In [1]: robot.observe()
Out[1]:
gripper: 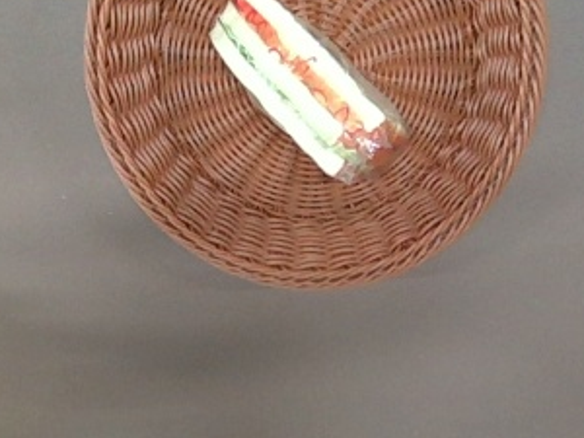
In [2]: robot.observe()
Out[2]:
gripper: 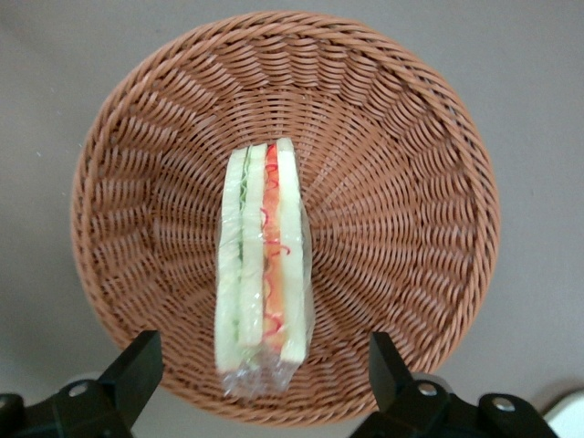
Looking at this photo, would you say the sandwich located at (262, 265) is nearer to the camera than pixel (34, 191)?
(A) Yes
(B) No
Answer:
A
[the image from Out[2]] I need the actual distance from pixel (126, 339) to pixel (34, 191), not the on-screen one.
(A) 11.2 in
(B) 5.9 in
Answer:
B
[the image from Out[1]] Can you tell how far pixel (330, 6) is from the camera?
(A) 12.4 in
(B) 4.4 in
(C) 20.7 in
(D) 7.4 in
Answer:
C
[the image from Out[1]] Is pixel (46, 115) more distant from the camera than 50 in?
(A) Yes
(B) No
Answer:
B
